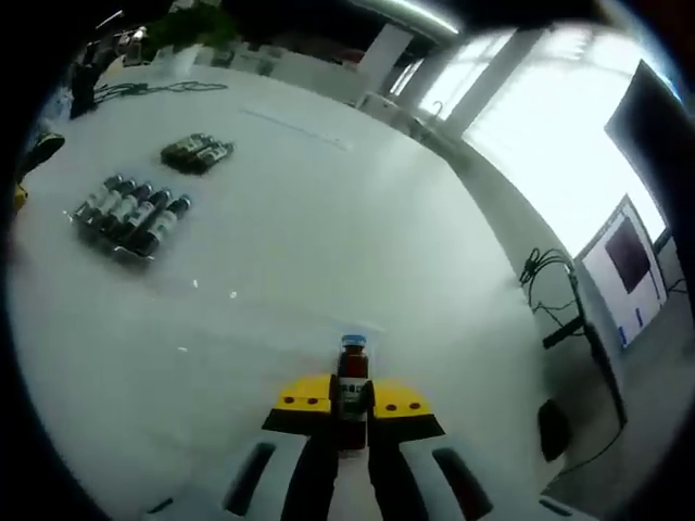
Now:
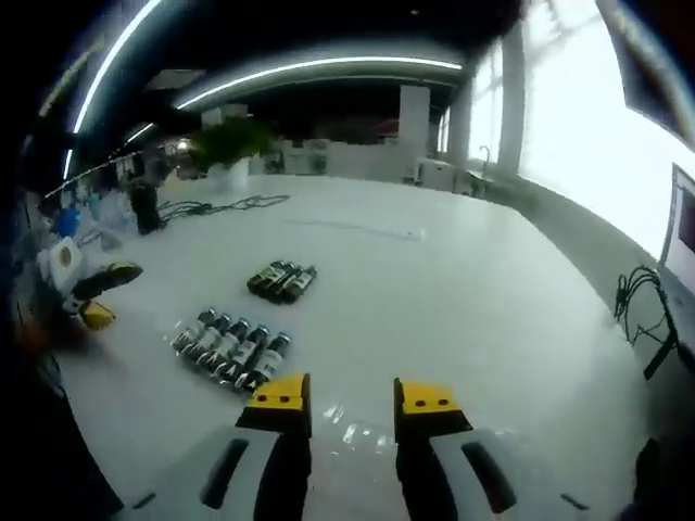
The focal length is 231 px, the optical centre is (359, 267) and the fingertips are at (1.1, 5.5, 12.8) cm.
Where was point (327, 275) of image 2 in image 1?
[243, 156]
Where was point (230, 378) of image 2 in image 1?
[122, 242]
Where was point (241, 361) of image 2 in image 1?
[136, 223]
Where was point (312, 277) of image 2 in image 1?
[228, 152]
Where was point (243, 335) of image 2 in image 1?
[144, 198]
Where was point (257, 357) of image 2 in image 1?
[154, 220]
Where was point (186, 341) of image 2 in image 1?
[86, 210]
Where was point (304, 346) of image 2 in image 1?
[204, 214]
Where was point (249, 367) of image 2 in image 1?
[142, 229]
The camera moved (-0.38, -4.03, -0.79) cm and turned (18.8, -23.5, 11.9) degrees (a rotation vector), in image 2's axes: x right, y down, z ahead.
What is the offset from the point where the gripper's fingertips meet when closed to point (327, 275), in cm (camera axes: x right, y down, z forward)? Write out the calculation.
In image 1: (243, 156)
Lens distortion: too large to triangulate
Depth ≈ 32.5 cm
Right of the camera = (x − centre x) × depth ÷ focal length = (327 − 359) × 32.5 ÷ 231 = -4.5 cm
Down from the camera = (y − centre y) × depth ÷ focal length = (275 − 267) × 32.5 ÷ 231 = 1.1 cm
From the fingertips = (right, down, depth) − fingertips = (-4.5, 1.1, 32.5) − (1.1, 5.5, 12.8) = (-5.6, -4.4, 19.7) cm
Between the fingers? no
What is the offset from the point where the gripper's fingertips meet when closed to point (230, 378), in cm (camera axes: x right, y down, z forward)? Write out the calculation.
In image 1: (122, 242)
Lens distortion: too large to triangulate
Depth ≈ 15.5 cm
Right of the camera ≈ -10.8 cm
Down from the camera ≈ 9.3 cm
From the fingertips = (right, down, depth) − fingertips = (-10.8, 9.3, 15.5) − (1.1, 5.5, 12.8) = (-11.9, 3.8, 2.7) cm
Between the fingers? no
